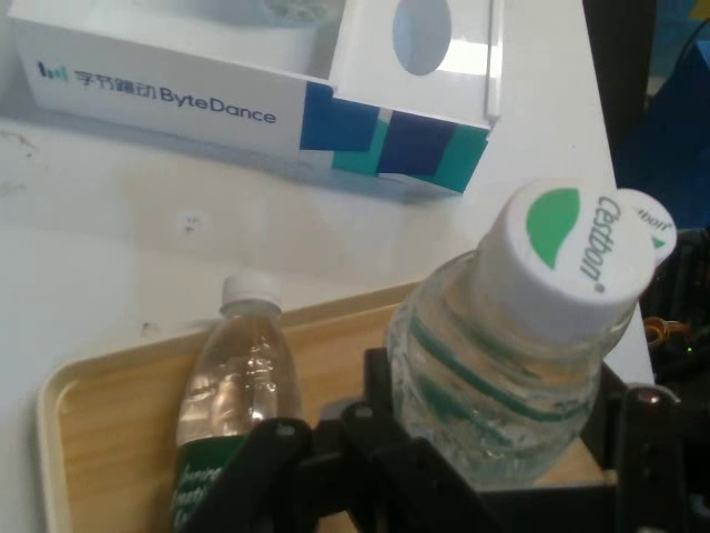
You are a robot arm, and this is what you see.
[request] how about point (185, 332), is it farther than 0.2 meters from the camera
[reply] yes
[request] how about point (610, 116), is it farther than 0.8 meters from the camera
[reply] yes
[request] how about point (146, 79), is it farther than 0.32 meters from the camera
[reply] yes
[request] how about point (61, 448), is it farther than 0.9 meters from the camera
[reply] no
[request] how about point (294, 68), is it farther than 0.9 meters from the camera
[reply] no
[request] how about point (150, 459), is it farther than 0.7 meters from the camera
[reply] no
